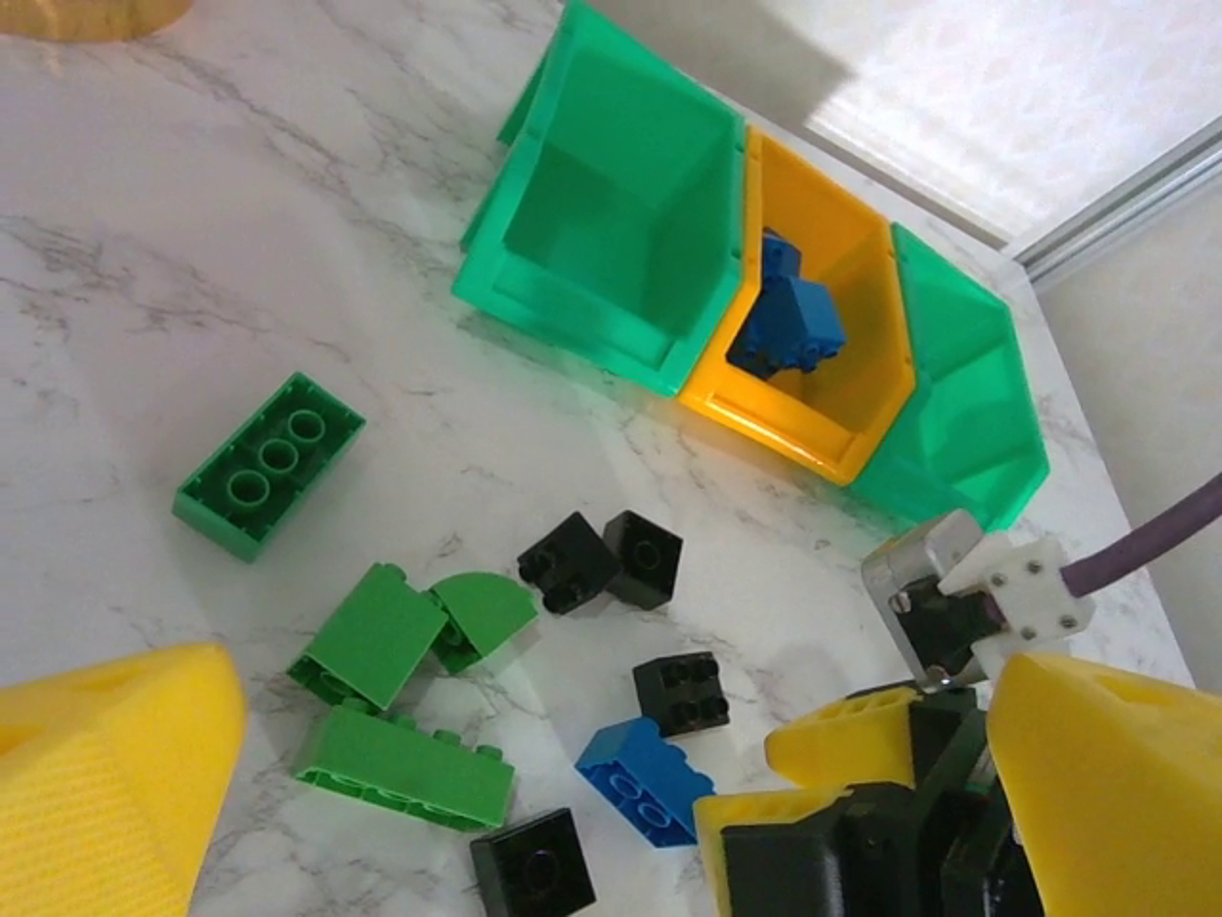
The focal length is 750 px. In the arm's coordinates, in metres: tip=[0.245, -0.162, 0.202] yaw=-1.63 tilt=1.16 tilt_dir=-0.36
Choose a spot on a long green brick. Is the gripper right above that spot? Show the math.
Long green brick: at (268, 465)
Where the gripper would land: (280, 813)
Offset right in the picture ≈ -0.033 m
Offset up in the picture ≈ 0.110 m
Picture right, in the arm's axes = (cos(yaw), sin(yaw)) = (cos(-1.63), sin(-1.63)) = (-0.059, -0.998)
Picture up, in the arm's axes = (-sin(yaw), cos(yaw)) = (0.998, -0.059)
Move = offset right · picture right + offset up · picture up = -0.033 · (-0.059, -0.998) + 0.110 · (0.998, -0.059) = (0.112, 0.026) m
Target = tip + move = (0.245, -0.162) + (0.112, 0.026) = (0.357, -0.136) m
Length of the move = √(0.112² + 0.026²) = 0.115 m
Lined up (within 0.02 m)? 0.115 ≥ 0.02, so no
